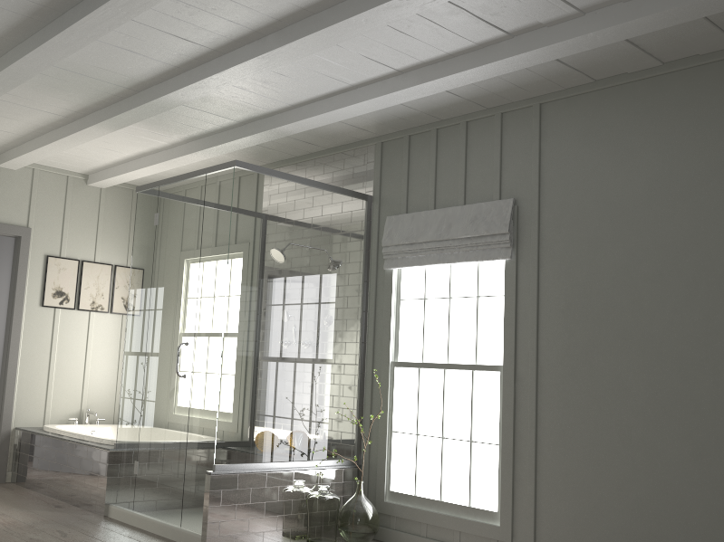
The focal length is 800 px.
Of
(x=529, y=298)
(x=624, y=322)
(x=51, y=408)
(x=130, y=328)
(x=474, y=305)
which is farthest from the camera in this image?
(x=51, y=408)

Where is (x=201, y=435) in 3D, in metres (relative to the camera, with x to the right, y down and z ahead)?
(-0.98, 1.01, 4.84)

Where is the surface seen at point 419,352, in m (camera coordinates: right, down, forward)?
(0.38, 0.54, 5.34)

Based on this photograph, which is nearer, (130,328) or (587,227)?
(587,227)

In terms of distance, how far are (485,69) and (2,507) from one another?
4410 mm

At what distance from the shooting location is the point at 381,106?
190 inches

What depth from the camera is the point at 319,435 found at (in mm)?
5322

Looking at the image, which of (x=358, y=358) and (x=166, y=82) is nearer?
(x=166, y=82)

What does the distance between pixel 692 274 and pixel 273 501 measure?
2.74 metres

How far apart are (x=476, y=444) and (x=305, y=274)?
1.53 m

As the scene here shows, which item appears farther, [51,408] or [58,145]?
[51,408]

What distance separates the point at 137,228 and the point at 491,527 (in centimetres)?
314

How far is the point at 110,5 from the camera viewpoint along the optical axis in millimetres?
3570

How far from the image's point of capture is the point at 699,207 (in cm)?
413

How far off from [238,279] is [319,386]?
3.17 ft

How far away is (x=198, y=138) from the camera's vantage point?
5998mm

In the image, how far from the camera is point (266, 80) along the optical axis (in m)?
4.73

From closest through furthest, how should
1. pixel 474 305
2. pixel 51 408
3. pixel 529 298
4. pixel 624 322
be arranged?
pixel 624 322 → pixel 529 298 → pixel 474 305 → pixel 51 408

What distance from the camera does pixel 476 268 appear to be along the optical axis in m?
5.11

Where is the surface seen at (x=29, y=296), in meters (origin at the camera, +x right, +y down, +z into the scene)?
(-2.92, 0.22, 6.83)

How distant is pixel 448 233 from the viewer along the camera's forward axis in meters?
5.16

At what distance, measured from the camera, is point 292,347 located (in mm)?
5198

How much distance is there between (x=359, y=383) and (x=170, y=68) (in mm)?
2467
